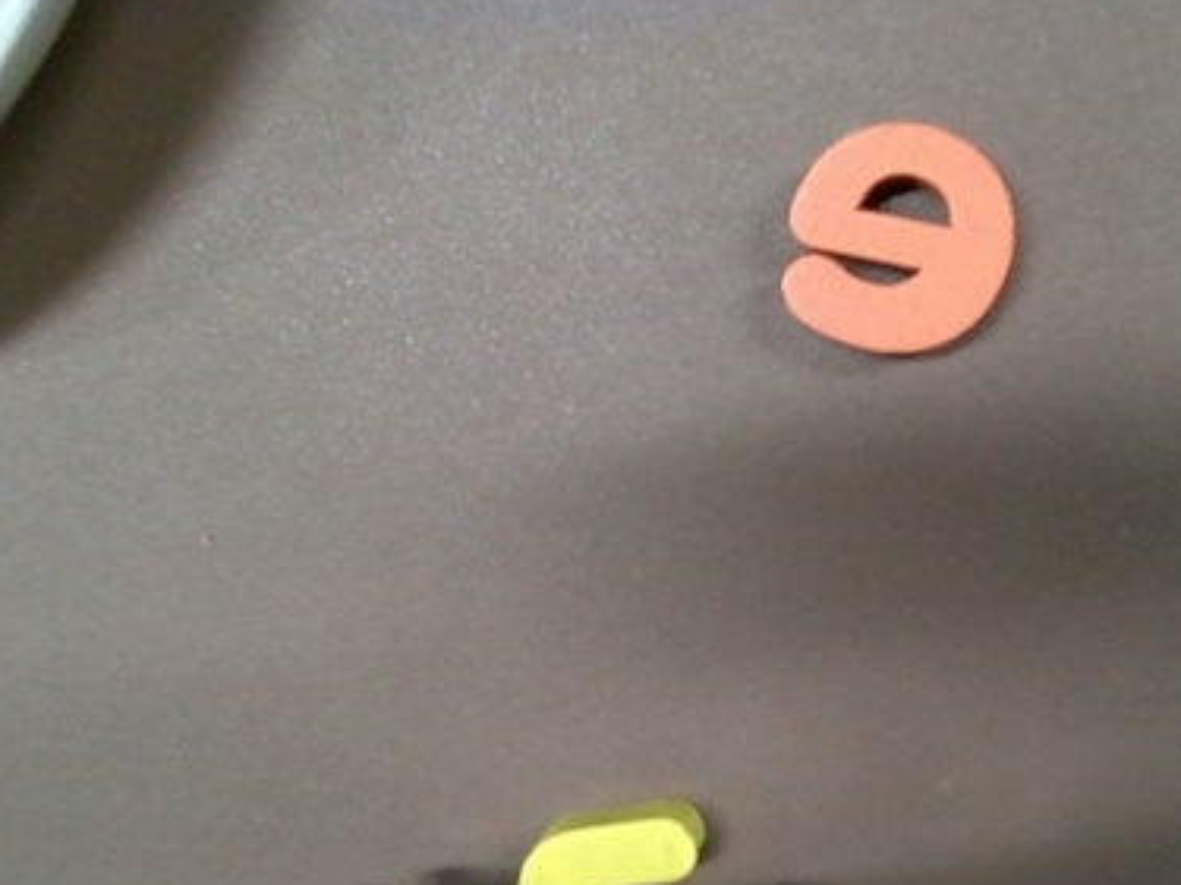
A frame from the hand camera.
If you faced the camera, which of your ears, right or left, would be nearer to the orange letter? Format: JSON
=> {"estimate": "left"}
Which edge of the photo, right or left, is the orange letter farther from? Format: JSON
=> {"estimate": "left"}
